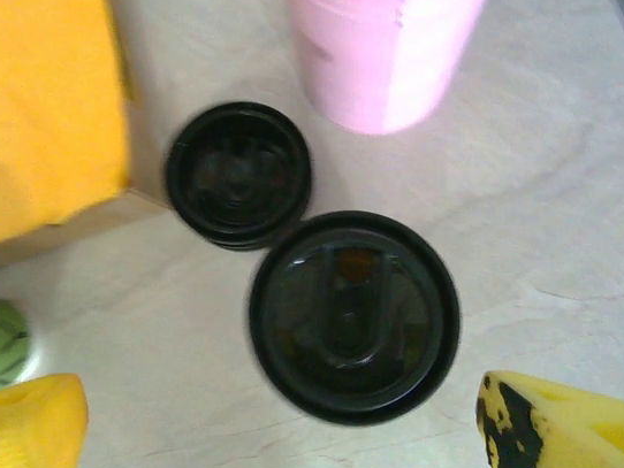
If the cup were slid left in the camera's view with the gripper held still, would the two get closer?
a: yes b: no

a

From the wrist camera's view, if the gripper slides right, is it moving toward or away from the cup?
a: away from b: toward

b

